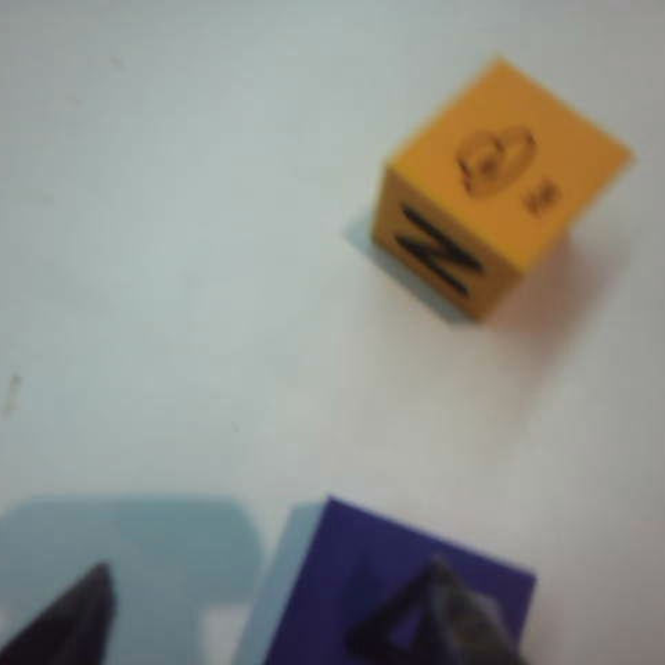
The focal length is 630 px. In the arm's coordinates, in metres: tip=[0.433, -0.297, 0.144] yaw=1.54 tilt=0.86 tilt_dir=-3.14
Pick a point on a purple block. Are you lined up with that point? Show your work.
Purple block: at (365, 554)
Spot straight below the gripper: (297, 579)
Error right in the image ≈ 0.015 m
Error up in the image ≈ 0.005 m
Image right, in the arm's axes = (cos(yaw), sin(yaw)) = (cos(1.54), sin(1.54)) = (0.031, 1.000)
Image up, in the arm's axes = (-sin(yaw), cos(yaw)) = (-1.000, 0.031)
Move = error right × image right + error up × image up = 0.015 × (0.031, 1.000) + 0.005 × (-1.000, 0.031) = (-0.005, 0.015) m
Goal = tip + move = (0.433, -0.297) + (-0.005, 0.015) = (0.428, -0.282) m
Distance to move = √((-0.005)² + 0.015²) = 0.016 m
Lined up (within 0.02 m)? 0.016 < 0.02, so yes
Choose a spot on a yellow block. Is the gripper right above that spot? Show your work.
Yellow block: at (491, 183)
Spot straight below the gripper: (297, 579)
Error right in the image ≈ 0.049 m
Error up in the image ≈ 0.102 m
Image right, in the arm's axes = (cos(yaw), sin(yaw)) = (cos(1.54), sin(1.54)) = (0.031, 1.000)
Image up, in the arm's axes = (-sin(yaw), cos(yaw)) = (-1.000, 0.031)
Move = error right × image right + error up × image up = 0.049 × (0.031, 1.000) + 0.102 × (-1.000, 0.031) = (-0.100, 0.052) m
Goal = tip + move = (0.433, -0.297) + (-0.100, 0.052) = (0.333, -0.245) m
Distance to move = √((-0.100)² + 0.052²) = 0.113 m
Lined up (within 0.02 m)? 0.113 ≥ 0.02, so no
